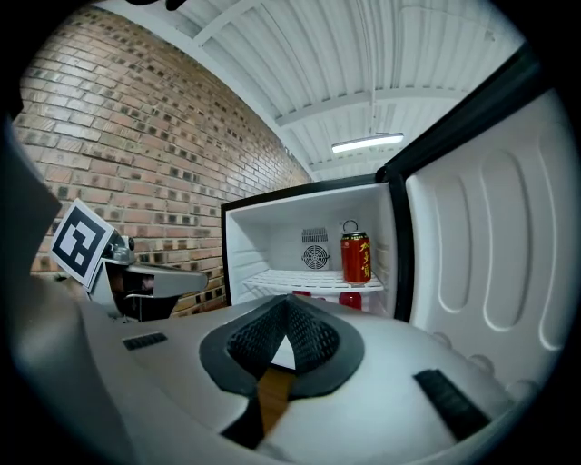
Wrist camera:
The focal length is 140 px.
What is the true 3D distance from the surface at (276, 163) to the surface at (376, 192)? Measure in centimeters.
about 143 centimetres
So how far away from us is the surface at (190, 173) in this picture? Measure in centimeters.
about 60 centimetres
Depth comparison between the can located at (354, 257) and the surface at (318, 147): which is farther?
the surface at (318, 147)
